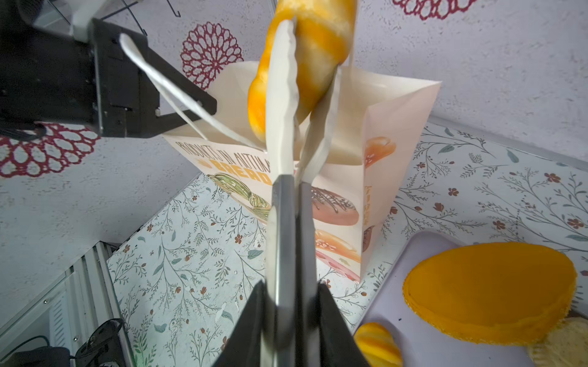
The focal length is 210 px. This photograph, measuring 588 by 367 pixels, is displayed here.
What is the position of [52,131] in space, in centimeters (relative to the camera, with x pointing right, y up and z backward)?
(-44.9, 8.2, -38.4)

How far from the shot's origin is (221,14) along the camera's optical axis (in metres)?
0.496

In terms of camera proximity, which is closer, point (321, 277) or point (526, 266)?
point (526, 266)

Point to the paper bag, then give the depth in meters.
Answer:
(398, 111), 0.161 meters

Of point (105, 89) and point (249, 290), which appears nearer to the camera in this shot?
point (105, 89)

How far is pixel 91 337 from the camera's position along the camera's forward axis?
37.6 centimetres

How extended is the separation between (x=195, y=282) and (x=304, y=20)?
440mm

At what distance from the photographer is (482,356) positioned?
0.821 feet

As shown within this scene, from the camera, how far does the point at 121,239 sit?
0.558 metres

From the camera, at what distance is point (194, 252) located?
0.434 metres

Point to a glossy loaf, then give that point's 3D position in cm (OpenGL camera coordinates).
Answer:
(318,41), at (1.3, 6.3, -10.0)

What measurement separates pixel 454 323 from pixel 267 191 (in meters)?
0.252

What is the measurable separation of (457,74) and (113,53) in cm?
53.8

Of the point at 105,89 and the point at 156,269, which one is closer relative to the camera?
the point at 105,89

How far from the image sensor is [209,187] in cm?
52.7

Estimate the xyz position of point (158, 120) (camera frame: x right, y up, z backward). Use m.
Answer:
(-0.114, 0.046, -0.175)

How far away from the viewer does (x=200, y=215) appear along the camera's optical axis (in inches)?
19.08

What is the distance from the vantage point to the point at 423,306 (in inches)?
9.83

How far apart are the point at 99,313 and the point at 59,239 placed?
0.192 m
